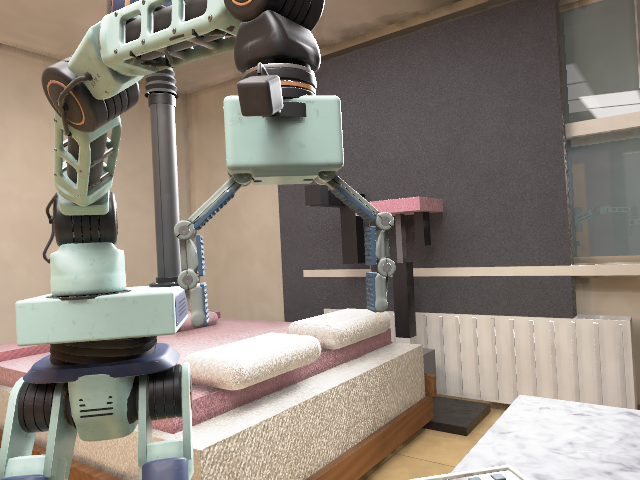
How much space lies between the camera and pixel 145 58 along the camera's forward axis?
0.538 meters

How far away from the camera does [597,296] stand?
9.388 ft

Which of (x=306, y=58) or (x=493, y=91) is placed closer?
(x=306, y=58)

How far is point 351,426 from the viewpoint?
2158mm

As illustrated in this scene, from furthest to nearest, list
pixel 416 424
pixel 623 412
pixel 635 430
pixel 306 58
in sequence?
pixel 416 424
pixel 623 412
pixel 635 430
pixel 306 58

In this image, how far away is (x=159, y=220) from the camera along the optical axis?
104.5cm

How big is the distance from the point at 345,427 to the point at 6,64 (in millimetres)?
3568

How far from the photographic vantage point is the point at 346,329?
7.799 feet

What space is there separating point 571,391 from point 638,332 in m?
0.504

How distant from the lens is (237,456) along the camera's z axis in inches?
62.73

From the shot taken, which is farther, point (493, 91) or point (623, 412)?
point (493, 91)

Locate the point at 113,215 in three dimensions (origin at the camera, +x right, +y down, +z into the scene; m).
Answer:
(-0.387, -0.046, 0.910)

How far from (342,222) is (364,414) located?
4.589 ft

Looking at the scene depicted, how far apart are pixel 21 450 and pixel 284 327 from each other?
219.2 centimetres

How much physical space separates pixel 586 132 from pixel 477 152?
60.2 cm

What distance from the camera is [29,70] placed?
12.279 feet

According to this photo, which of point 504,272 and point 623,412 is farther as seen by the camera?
point 504,272

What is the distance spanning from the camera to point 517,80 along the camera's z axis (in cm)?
289.0

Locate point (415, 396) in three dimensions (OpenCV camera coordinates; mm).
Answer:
(532, 871, 2701)

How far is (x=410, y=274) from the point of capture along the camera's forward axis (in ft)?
10.080

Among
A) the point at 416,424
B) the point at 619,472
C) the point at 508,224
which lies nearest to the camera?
the point at 619,472

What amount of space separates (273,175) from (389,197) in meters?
3.062

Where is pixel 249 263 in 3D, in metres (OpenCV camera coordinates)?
(-0.653, 0.218, 4.495)
